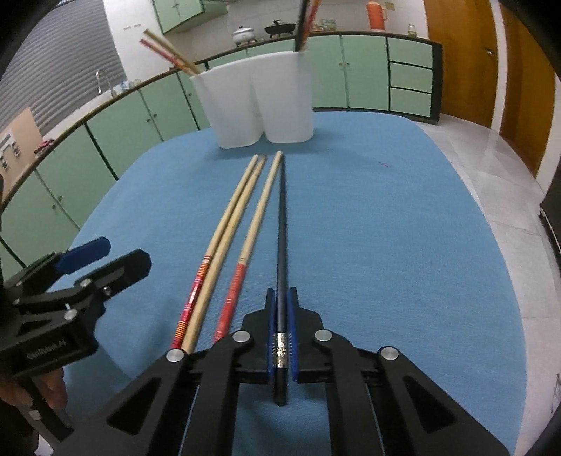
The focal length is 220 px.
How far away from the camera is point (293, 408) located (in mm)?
85

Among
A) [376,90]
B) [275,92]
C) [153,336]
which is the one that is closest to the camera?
[153,336]

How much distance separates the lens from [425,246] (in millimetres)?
131

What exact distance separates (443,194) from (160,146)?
524 millimetres

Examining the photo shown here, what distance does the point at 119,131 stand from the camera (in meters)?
1.014

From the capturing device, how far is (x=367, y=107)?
1.508 meters

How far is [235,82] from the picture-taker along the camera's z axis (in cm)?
20.4

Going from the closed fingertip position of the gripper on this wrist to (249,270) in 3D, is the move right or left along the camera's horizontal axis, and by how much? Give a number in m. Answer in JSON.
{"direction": "left", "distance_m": 0.023}

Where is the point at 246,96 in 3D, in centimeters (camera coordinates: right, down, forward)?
(-4.2, -17.5, 22.2)

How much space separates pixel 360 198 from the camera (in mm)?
175

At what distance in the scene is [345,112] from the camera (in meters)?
0.323

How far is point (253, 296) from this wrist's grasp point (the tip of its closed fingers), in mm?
19

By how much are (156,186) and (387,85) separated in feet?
6.147

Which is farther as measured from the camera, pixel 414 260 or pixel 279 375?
pixel 414 260

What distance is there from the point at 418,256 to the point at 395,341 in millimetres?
63

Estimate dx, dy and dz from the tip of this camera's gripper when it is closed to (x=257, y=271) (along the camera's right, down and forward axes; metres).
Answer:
(-0.017, -0.014, 0.017)

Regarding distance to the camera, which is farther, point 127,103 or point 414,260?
point 127,103

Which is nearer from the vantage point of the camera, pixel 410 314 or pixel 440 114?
pixel 410 314

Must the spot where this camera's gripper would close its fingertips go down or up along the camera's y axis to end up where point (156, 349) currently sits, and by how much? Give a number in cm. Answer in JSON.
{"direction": "down", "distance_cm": 4.1}

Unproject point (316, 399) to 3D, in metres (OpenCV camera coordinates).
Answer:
(0.019, 0.082, 0.087)

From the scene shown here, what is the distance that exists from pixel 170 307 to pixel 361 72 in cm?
194.6

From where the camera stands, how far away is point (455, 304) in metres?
0.098

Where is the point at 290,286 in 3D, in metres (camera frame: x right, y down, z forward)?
(0.006, 0.030, 0.134)

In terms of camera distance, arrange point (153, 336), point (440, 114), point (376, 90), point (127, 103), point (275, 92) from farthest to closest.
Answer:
point (440, 114) → point (376, 90) → point (127, 103) → point (275, 92) → point (153, 336)

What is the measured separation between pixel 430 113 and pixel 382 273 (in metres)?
2.006

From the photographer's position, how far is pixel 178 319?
132 millimetres

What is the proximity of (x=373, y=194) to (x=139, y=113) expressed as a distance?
168.4 centimetres
